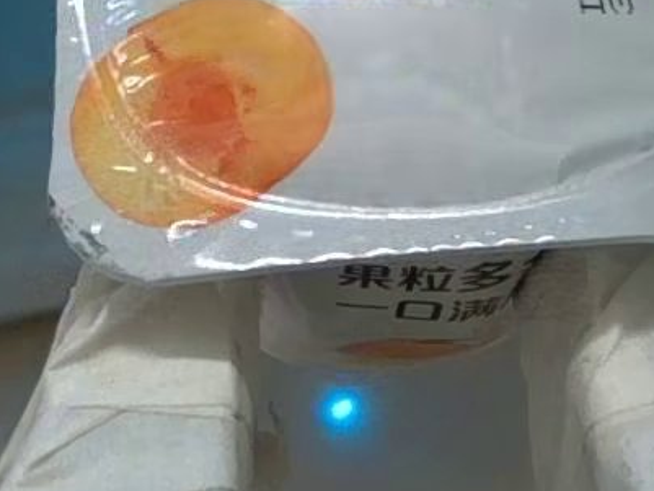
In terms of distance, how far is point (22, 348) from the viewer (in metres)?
0.412

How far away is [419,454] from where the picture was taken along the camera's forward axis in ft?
1.244

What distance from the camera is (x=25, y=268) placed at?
375 mm

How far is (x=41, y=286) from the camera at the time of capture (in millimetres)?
384
